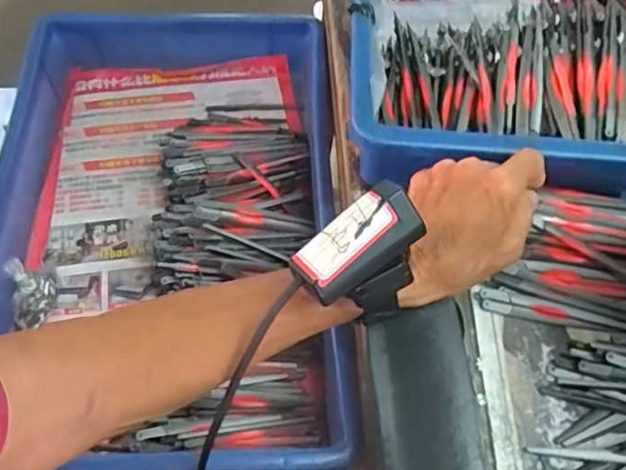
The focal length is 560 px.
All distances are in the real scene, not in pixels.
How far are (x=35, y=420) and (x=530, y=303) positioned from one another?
0.980ft

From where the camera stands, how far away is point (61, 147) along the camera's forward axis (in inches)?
21.15

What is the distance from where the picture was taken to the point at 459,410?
337 mm

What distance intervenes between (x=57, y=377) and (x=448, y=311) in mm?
233

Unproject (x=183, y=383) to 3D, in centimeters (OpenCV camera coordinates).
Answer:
(-6.7, 7.7, 29.5)

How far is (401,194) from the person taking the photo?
293mm

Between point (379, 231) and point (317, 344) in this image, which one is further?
point (317, 344)

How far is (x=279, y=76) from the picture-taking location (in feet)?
1.975

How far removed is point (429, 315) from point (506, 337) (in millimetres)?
54

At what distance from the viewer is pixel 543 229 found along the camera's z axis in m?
0.380

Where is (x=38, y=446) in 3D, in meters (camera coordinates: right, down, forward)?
(-0.126, 0.097, 0.261)

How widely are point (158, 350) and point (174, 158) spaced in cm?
25.6

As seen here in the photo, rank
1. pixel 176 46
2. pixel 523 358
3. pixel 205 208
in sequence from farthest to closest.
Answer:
pixel 176 46 → pixel 205 208 → pixel 523 358

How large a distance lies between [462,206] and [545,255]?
10.0 cm

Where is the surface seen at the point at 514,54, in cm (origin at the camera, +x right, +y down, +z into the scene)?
(14.0, -12.6, 39.1)

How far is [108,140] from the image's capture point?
54.9 centimetres

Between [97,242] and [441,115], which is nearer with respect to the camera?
[441,115]

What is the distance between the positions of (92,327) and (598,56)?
36.1 cm

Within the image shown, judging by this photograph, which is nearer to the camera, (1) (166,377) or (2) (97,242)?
(1) (166,377)

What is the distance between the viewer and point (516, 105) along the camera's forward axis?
1.274 feet

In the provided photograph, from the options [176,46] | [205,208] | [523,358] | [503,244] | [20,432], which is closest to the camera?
[20,432]

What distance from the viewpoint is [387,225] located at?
0.946 ft

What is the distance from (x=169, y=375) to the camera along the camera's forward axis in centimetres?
29.0
